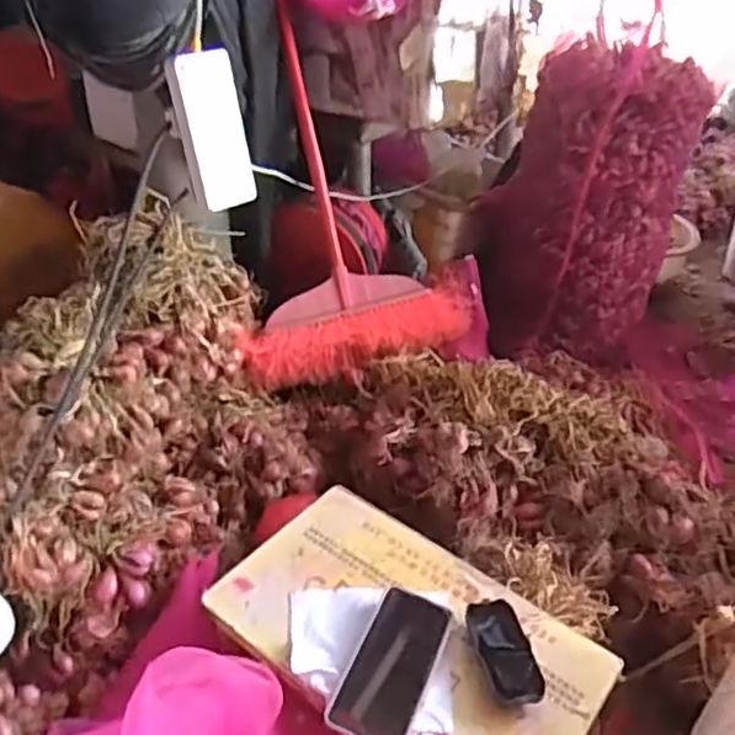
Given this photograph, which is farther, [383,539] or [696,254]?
[696,254]

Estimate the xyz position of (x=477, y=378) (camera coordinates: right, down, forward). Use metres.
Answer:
(0.154, 0.016, 1.008)

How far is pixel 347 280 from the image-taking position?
1203mm

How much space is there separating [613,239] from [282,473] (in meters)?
0.802

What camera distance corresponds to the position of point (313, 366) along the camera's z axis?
1.183 meters

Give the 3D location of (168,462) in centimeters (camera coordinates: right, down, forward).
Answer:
(-26.8, 12.7, 96.4)

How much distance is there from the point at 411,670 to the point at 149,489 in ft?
1.309

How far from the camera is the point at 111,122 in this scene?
179.8 centimetres

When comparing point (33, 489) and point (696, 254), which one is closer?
point (33, 489)

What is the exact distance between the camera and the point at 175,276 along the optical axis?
41.73 inches

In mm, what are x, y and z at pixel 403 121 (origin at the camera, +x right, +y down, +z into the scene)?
(60, -413, 1206)

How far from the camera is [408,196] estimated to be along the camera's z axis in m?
1.446

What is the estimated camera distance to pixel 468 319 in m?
1.277

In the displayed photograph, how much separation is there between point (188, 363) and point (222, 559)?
316 mm

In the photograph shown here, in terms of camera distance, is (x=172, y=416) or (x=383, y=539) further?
(x=172, y=416)

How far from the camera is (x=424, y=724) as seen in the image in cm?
67.2

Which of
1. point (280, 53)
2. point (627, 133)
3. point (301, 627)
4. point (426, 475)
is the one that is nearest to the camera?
point (301, 627)

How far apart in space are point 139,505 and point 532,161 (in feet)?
3.318

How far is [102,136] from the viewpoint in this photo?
179.9 cm

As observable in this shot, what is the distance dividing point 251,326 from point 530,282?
2.283ft

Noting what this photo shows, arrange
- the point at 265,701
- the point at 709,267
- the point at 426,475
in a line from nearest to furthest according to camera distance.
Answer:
the point at 265,701 → the point at 426,475 → the point at 709,267

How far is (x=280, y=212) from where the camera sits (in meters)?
1.280

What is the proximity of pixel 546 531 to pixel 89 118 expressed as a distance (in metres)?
1.517
